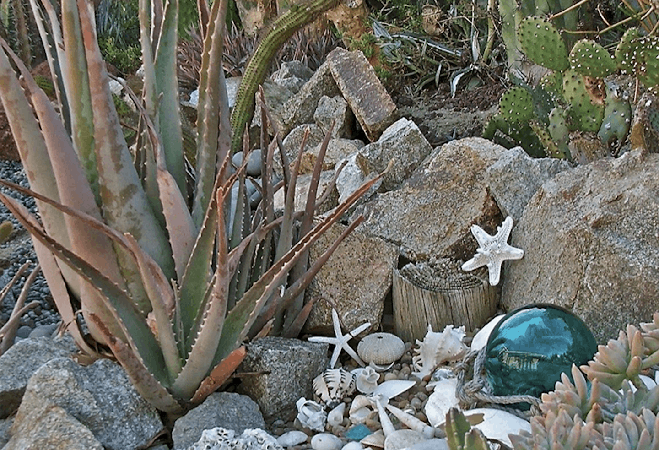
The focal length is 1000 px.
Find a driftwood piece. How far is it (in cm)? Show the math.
Position in the image: (440, 298)
Endpoints: (392, 302), (498, 293)
Apparent span = √((498 - 392)² + (302 - 293)²) = 106 px
Physical span ≈ 25.4 cm
Distance = focal length · physical span / apparent span = 1000 · 25.4 / 106 = 239.6 cm
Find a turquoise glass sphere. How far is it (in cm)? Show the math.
Position in the image: (536, 349)
Endpoints: (486, 376), (585, 324)
Apparent span = √((585 - 486)² + (376 - 324)²) = 112 px
Physical span ≈ 22.0 cm
Distance = focal length · physical span / apparent span = 1000 · 22.0 / 112 = 196.4 cm
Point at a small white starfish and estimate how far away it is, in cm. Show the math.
Position in the image: (493, 250)
Endpoints: (489, 283), (510, 217)
Apparent span = √((510 - 489)² + (283 - 217)²) = 69 px
Physical span ≈ 16.7 cm
Distance = focal length · physical span / apparent span = 1000 · 16.7 / 69 = 242.0 cm
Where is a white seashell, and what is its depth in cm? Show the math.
Position in the image: (438, 349)
Endpoints: (412, 372), (464, 329)
Apparent span = √((464 - 412)² + (372 - 329)²) = 67 px
Physical span ≈ 15.2 cm
Distance = focal length · physical span / apparent span = 1000 · 15.2 / 67 = 226.9 cm
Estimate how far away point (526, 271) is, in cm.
241.6
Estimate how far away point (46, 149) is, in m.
2.02
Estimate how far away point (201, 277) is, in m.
2.05
